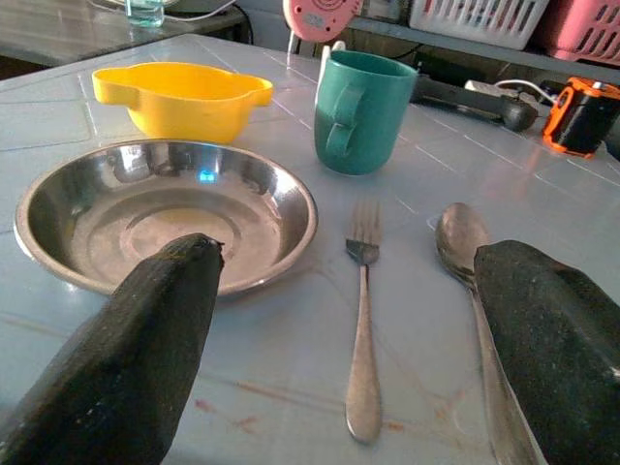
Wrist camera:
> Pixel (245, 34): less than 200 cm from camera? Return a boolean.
true
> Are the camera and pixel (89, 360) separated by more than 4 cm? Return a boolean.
true
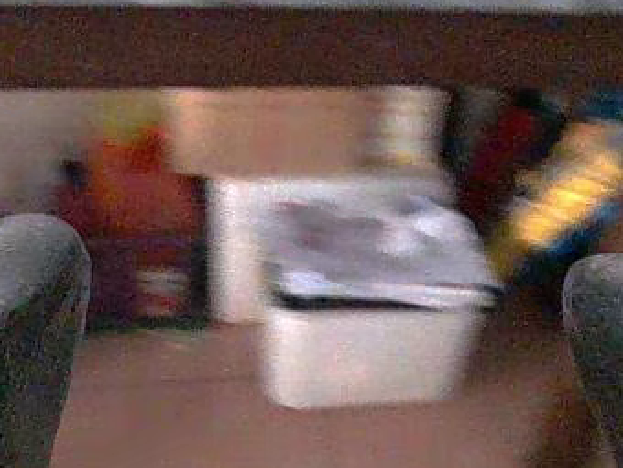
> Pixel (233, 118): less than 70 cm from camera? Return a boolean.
false
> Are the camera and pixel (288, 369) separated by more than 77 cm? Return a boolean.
true
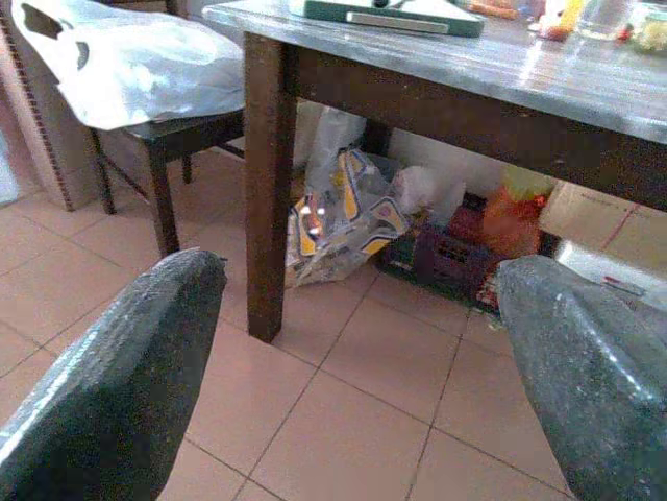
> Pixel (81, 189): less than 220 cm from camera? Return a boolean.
true
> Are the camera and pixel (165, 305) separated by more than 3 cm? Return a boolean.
true
